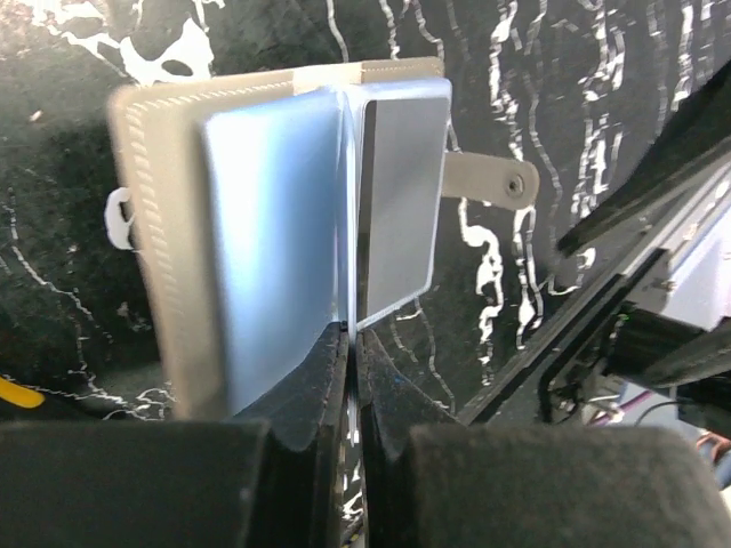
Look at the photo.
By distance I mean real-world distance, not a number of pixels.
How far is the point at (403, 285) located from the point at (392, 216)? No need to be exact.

approximately 4 cm

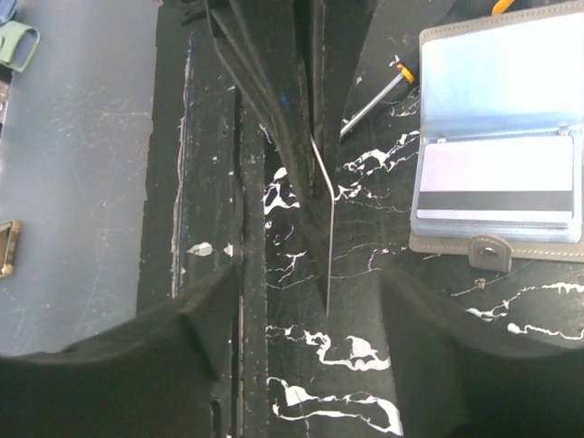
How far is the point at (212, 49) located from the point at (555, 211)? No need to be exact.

approximately 37 cm

